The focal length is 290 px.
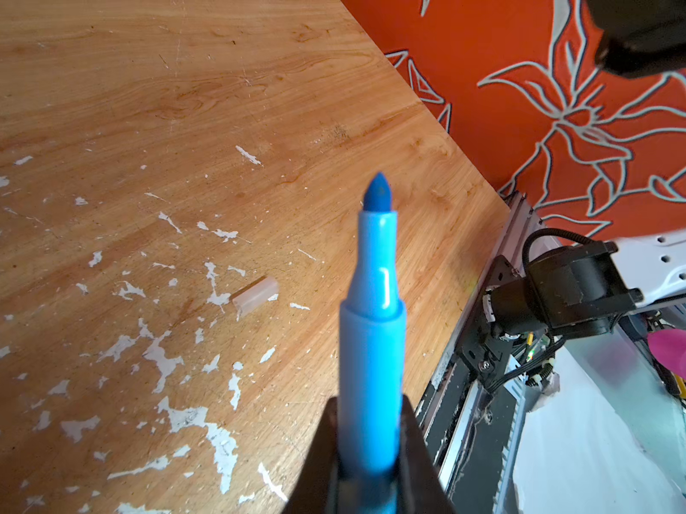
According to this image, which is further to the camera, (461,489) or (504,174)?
(504,174)

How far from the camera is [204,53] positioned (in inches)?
13.07

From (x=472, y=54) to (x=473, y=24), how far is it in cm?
4.3

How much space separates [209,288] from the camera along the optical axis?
0.244 metres

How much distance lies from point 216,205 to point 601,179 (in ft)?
2.089

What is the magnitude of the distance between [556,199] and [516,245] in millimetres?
171

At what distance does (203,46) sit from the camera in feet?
1.098

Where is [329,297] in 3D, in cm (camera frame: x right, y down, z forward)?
(-1.2, 3.7, 28.9)

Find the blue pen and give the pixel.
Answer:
(371,333)

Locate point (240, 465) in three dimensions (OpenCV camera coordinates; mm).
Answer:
(-70, 135, 210)

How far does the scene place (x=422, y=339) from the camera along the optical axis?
1.054 ft

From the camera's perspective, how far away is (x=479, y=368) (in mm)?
335

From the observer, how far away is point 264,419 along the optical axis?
22.7 centimetres

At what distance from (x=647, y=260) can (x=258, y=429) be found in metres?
0.368

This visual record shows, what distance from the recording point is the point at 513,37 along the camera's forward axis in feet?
1.531

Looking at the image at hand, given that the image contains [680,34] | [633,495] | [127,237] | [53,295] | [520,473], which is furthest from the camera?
[633,495]

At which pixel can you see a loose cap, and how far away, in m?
(255, 297), 0.247 m

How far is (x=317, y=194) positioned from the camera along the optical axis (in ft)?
1.088

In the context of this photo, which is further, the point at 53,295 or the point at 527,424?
the point at 527,424
